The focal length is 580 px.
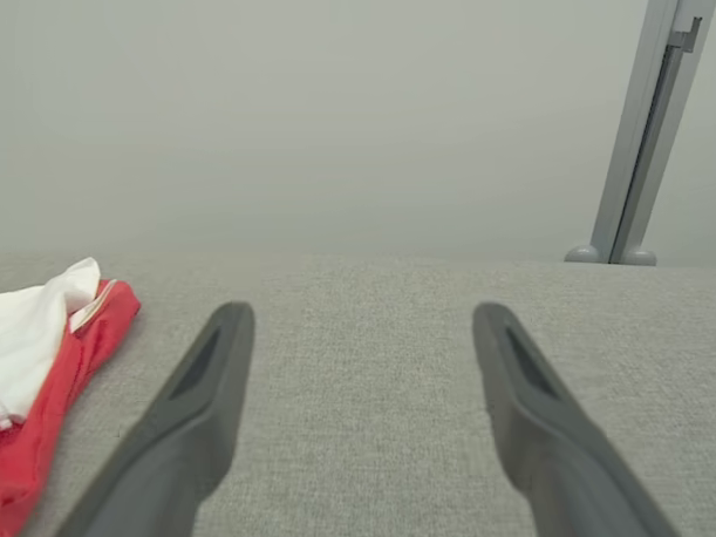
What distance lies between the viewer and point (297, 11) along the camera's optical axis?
0.586 meters

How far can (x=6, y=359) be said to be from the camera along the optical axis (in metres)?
0.256

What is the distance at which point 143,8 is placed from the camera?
23.44 inches

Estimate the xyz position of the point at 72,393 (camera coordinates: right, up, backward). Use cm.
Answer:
(-12.8, -5.6, -25.9)

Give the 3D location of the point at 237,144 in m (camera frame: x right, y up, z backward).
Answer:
(-0.137, 0.140, -0.658)

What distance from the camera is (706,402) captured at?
257 mm

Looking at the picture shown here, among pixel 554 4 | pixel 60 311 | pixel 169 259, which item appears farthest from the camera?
pixel 554 4

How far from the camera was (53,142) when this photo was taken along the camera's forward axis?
0.675 m

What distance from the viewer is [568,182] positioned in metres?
0.647

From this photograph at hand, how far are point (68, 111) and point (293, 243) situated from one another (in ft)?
0.955

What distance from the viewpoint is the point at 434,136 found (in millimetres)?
635

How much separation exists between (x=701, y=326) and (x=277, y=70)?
1.564 ft

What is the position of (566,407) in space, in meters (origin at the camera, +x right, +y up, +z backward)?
(0.029, -0.019, -0.079)

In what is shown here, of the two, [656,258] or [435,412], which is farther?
[656,258]

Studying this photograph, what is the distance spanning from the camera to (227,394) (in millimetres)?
84

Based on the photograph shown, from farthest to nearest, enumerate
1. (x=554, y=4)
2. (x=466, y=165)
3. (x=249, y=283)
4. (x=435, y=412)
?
(x=466, y=165)
(x=554, y=4)
(x=249, y=283)
(x=435, y=412)

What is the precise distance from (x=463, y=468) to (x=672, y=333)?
163mm

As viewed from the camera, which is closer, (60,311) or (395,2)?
(60,311)

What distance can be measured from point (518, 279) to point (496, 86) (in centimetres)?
30.5

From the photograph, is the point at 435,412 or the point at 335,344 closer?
the point at 435,412

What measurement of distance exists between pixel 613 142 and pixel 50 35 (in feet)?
2.020

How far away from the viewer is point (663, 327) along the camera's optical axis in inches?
12.48

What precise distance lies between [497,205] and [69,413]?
0.522 metres
